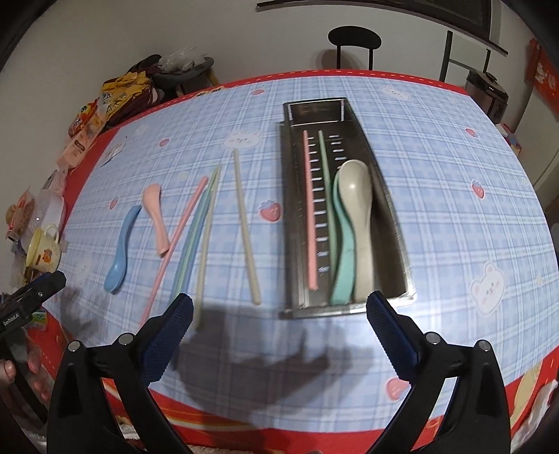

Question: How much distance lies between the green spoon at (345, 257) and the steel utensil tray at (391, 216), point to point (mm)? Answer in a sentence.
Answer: The vector from the green spoon at (345, 257) to the steel utensil tray at (391, 216) has a length of 57 millimetres.

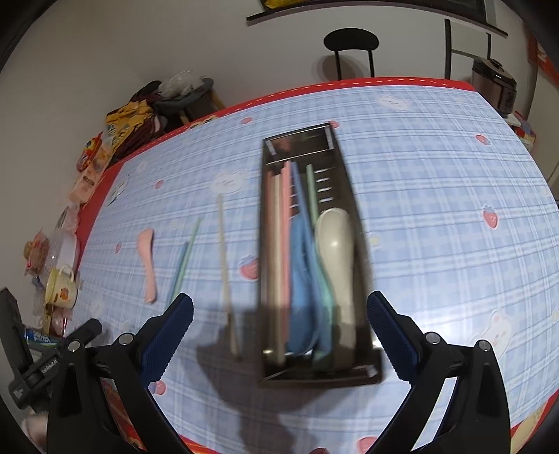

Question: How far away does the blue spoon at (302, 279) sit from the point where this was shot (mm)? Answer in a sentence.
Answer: Relative to the camera, the blue spoon at (302, 279) sits at a depth of 194 millimetres.

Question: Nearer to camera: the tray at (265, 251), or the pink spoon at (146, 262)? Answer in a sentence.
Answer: Comparing the tray at (265, 251) with the pink spoon at (146, 262), the nearer to the camera is the tray.

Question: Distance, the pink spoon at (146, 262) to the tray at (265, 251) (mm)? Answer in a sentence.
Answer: A string stretched from the pink spoon at (146, 262) to the tray at (265, 251) would measure 219 millimetres.

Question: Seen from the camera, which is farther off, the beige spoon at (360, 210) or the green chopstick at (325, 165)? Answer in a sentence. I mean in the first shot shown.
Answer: Comparing how far the beige spoon at (360, 210) and the green chopstick at (325, 165) are from the camera, the farther is the green chopstick.

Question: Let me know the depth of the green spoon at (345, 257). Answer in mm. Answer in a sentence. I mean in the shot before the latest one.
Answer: The camera is separated from the green spoon at (345, 257) by 185 millimetres.

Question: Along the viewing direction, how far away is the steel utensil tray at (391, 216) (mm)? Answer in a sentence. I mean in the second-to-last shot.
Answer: Relative to the camera, the steel utensil tray at (391, 216) sits at a depth of 173 millimetres.

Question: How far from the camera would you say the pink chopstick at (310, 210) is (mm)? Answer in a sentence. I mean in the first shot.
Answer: The estimated depth of the pink chopstick at (310, 210) from the camera is 232 millimetres.

